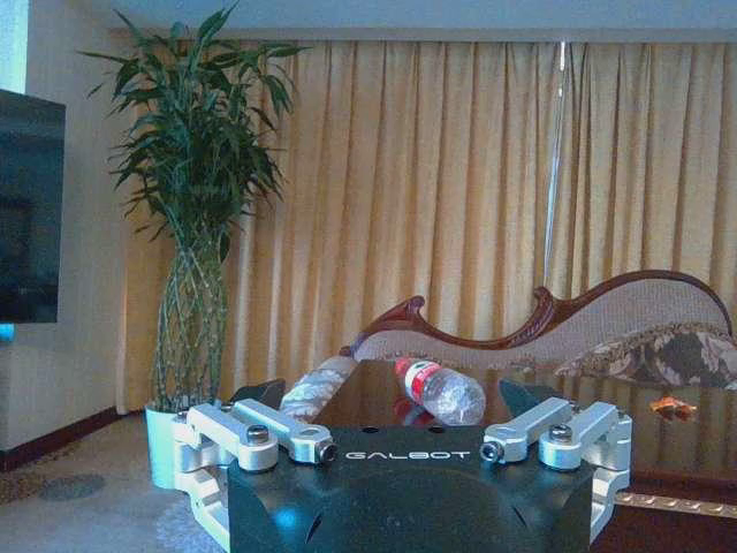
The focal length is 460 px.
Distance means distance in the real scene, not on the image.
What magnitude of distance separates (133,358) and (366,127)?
78.39 inches

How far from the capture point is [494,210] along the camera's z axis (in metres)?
2.55

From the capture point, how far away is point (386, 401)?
648 mm

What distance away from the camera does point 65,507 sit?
1782mm

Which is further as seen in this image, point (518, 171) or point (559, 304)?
point (518, 171)

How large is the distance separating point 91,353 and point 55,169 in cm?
108.2

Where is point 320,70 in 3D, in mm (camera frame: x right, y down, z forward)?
(-300, -1248, 2651)

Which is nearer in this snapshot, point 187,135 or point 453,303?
point 187,135

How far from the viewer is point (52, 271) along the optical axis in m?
1.92

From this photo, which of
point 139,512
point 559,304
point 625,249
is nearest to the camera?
point 139,512

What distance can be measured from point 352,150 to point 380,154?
0.16m

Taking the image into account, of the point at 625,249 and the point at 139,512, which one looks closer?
the point at 139,512

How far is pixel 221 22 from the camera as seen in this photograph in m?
1.84

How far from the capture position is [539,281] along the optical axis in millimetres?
2481

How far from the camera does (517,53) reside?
2.54 m

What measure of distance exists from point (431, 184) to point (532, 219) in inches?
23.44

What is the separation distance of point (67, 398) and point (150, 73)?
1.71 metres

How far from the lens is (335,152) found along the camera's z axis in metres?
2.65

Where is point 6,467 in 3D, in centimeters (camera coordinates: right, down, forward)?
(-164.6, 82.9, 202.2)

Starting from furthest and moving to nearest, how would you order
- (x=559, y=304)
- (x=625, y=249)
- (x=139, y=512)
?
(x=625, y=249)
(x=559, y=304)
(x=139, y=512)

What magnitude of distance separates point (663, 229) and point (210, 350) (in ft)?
8.19

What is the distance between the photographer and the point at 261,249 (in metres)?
2.69

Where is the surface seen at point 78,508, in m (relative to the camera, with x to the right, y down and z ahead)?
(-1.162, 0.895, 1.779)
